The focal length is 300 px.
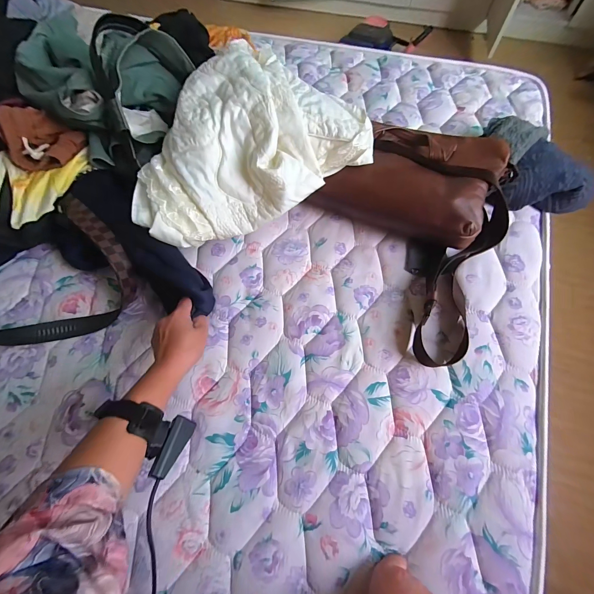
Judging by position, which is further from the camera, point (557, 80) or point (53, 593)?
point (557, 80)

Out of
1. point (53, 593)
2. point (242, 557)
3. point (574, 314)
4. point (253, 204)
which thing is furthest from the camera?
point (574, 314)

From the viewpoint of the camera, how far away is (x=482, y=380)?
46.4 centimetres

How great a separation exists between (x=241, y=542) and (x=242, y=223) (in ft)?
1.529

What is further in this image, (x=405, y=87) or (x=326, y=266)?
(x=405, y=87)

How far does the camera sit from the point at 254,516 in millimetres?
407

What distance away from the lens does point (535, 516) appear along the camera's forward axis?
40.4cm

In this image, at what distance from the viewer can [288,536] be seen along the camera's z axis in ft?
1.308

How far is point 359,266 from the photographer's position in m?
0.548

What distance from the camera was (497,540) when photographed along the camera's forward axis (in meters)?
0.386

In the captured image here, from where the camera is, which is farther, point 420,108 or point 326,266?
point 420,108

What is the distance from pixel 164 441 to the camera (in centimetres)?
35.3

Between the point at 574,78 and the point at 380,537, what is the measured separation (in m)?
2.032

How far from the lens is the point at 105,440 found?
0.305 meters

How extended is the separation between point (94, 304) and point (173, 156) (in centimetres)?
29.8

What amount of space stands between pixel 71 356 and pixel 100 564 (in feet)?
1.223

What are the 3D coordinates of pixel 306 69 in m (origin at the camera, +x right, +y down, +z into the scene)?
(0.026, -0.609, 0.800)

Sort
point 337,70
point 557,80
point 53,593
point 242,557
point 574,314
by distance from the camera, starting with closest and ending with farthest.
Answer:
1. point 53,593
2. point 242,557
3. point 337,70
4. point 574,314
5. point 557,80

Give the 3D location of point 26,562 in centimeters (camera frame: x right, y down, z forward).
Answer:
(-18.0, 17.7, 19.9)

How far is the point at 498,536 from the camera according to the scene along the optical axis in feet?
1.274

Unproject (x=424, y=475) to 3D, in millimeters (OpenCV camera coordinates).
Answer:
(182, 255, 425)

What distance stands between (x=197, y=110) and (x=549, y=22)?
6.727ft

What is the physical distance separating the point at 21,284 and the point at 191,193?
380mm
